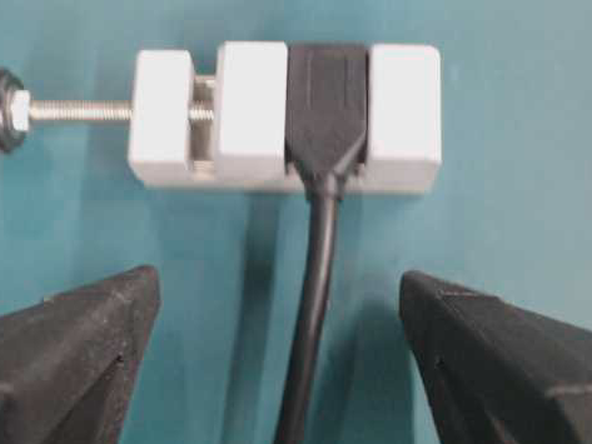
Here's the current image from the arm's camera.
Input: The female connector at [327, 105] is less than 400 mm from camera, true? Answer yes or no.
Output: yes
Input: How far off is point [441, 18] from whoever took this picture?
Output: It's roughly 197 mm from the lens.
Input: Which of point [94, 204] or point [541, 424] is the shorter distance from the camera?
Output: Going with point [541, 424].
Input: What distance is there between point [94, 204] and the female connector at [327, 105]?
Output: Around 60 mm, point to point.
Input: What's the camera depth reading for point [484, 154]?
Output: Estimated at 187 mm.
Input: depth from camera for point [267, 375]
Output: About 171 mm.
